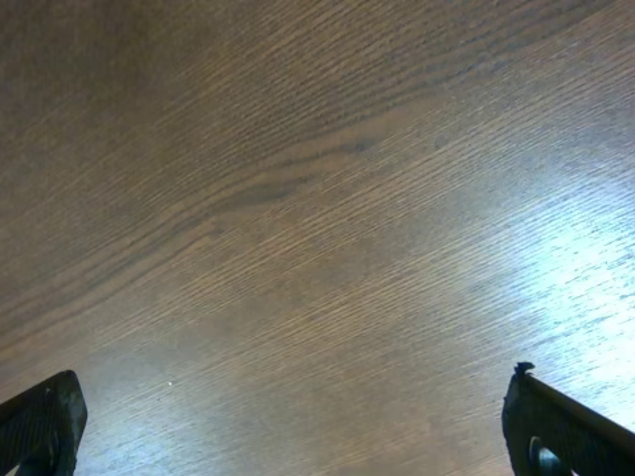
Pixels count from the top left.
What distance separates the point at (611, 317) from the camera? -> The point at (611, 317) lies at roughly 9.9in from the camera.
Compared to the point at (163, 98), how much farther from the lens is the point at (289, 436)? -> Taking the point at (163, 98) as the reference, the point at (289, 436) is farther away by 2.5in.
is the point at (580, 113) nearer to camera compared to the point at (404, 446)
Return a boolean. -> true
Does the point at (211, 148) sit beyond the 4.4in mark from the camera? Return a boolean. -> true
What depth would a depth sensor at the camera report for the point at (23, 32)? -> The camera sees the point at (23, 32) at a depth of 8.5in.
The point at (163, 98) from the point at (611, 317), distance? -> Straight-line distance, the point at (163, 98) to the point at (611, 317): 11.0in.
